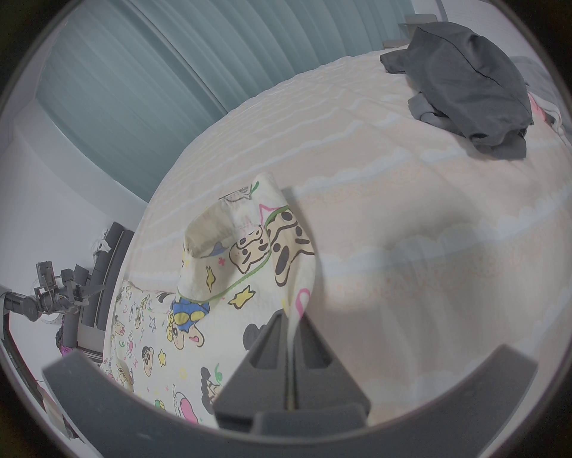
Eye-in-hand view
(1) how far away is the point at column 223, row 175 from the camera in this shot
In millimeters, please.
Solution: It's about 257 mm away.
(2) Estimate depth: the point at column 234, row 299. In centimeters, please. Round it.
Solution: Close to 11 cm.
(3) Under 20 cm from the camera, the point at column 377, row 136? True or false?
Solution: True.
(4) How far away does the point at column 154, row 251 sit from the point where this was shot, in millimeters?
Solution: The depth is 268 mm.
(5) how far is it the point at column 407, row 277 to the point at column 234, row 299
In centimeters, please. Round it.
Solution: Approximately 12 cm.
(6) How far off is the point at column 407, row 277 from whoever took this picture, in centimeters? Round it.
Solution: Around 7 cm.
